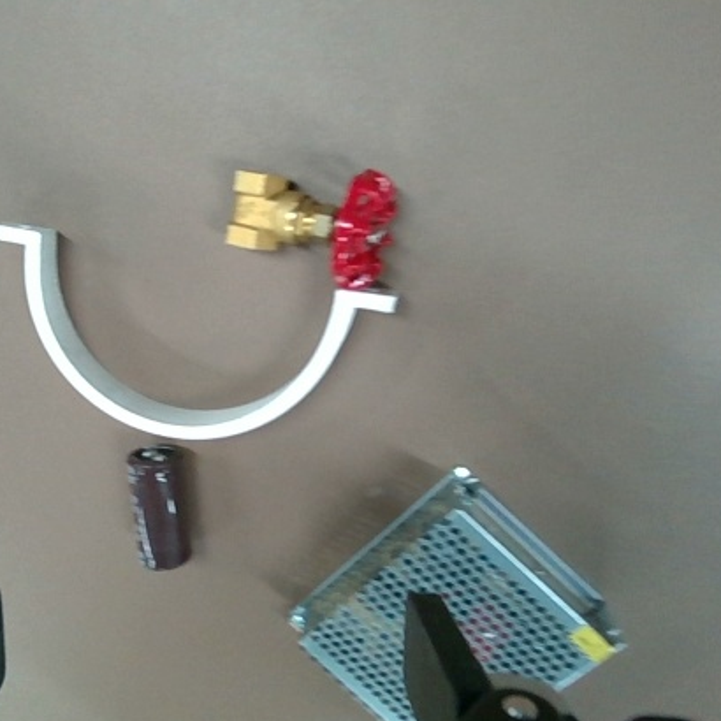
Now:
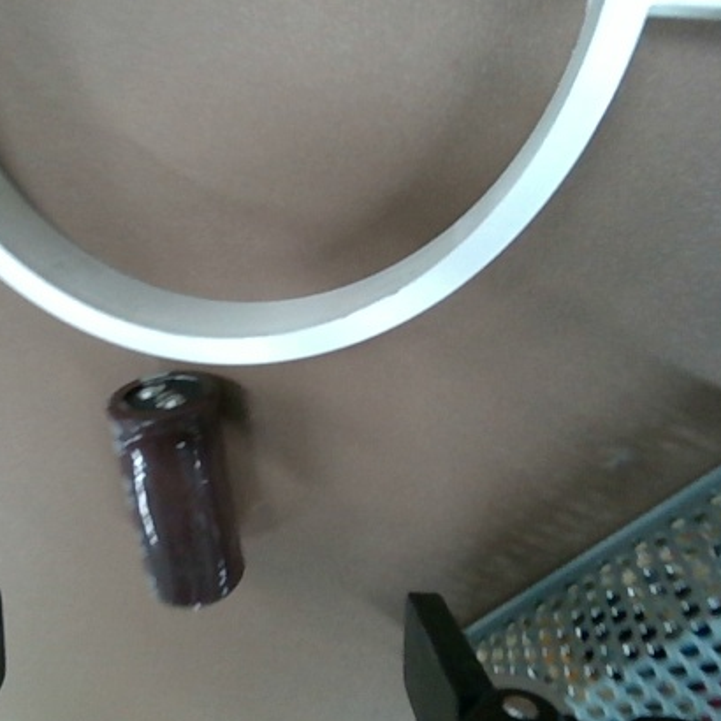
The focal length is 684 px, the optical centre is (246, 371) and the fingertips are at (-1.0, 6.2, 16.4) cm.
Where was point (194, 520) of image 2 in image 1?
[166, 519]
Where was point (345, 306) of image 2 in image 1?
[241, 413]
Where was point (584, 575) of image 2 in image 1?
[367, 559]
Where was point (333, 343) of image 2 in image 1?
[236, 431]
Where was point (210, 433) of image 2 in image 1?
[177, 474]
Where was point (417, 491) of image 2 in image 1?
[282, 510]
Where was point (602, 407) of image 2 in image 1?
[365, 466]
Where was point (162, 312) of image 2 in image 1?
[157, 412]
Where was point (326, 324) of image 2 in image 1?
[232, 421]
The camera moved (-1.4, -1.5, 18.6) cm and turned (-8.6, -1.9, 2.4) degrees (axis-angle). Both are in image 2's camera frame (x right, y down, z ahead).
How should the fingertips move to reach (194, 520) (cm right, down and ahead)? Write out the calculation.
Match in image 1: (166, 519)
Lens distortion: small
Corrected for the turn = (166, 519) rotated by (8.6, 1.9, -2.4) degrees = (194, 417)
Disparity in y = 417 − 520 = -103 px
Pixels from centre = 417 − 371 = 46 px
Depth = (focal length × move down − pixels from centre × move ahead) / disparity = (684 × (-1.5) − 46 × 18.6) / (-103) = (-1026 − 855.6) / (-103) = -1881.6 / (-103) = 18.3 cm
Right of the camera = (x − centre x) × depth / focal length = (194 − 246) × 18.3 / 684 = -1.4 cm
Down from the camera = (y − centre y) × depth / focal length = (520 − 371) × 18.3 / 684 = 4.0 cm
Offset = (right, down, depth) − fingertips = (-1.4, 4.0, 18.3) − (-1.0, 6.2, 16.4) = (-0.4, -2.2, 1.9) cm
Between the fingers? no
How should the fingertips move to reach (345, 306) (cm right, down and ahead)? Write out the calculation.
Match in image 1: (241, 413)
Lens distortion: small
Corrected for the turn = (241, 413) rotated by (8.6, 1.9, -2.4) degrees = (263, 310)
Disparity in x = 263 − 345 = -82 px
Pixels from centre = 263 − 246 = 17 px
Depth = (focal length × move right − pixels from centre × move ahead) / disparity = (684 × (-1.4) − 17 × 18.6) / (-82) = (-957.6 − 316.2) / (-82) = -1273.8 / (-82) = 15.5 cm
Right of the camera = (x − centre x) × depth / focal length = (345 − 246) × 15.5 / 684 = 2.2 cm
Down from the camera = (y − centre y) × depth / focal length = (306 − 371) × 15.5 / 684 = -1.5 cm
Offset = (right, down, depth) − fingertips = (2.2, -1.5, 15.5) − (-1.0, 6.2, 16.4) = (3.2, -7.7, -0.9) cm
Between the fingers? no
